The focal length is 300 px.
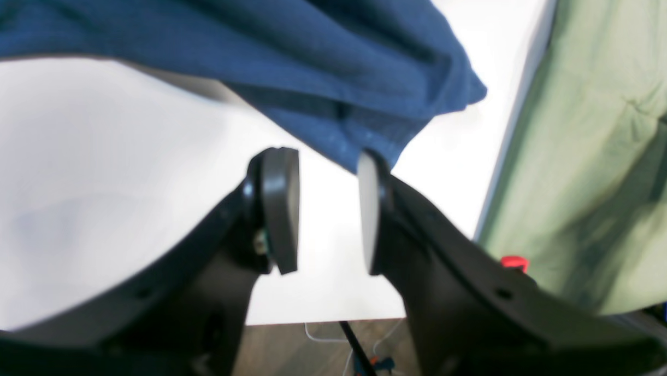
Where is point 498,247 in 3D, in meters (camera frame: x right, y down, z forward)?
(0.136, 0.049, 0.249)

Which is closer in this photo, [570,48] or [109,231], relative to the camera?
[109,231]

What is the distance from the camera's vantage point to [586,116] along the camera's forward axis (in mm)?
257

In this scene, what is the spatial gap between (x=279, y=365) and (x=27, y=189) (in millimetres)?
1192

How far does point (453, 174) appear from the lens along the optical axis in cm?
22.9

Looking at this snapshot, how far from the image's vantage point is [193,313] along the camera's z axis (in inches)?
2.38

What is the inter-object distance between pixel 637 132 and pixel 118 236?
1.433ft

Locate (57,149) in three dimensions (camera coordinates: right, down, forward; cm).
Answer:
(-13.8, -1.9, 14.6)

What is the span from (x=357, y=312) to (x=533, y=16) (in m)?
0.254

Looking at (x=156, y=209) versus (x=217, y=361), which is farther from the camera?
(x=156, y=209)

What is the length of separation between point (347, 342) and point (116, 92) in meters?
1.262

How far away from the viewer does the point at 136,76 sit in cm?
15.0

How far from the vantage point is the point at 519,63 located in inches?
8.80

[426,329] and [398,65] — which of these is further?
[398,65]

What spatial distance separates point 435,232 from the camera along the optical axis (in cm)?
7.3

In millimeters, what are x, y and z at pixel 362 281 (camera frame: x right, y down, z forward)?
(22, 71, 226)

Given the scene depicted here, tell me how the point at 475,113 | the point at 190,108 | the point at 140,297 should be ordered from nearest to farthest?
1. the point at 140,297
2. the point at 190,108
3. the point at 475,113

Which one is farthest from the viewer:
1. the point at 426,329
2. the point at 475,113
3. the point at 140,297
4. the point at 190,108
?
the point at 475,113

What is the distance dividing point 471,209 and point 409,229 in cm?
18.8

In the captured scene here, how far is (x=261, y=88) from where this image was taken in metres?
0.168

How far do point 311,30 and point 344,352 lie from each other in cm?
129.8

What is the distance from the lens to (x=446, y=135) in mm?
218

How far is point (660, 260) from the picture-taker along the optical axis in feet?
1.163
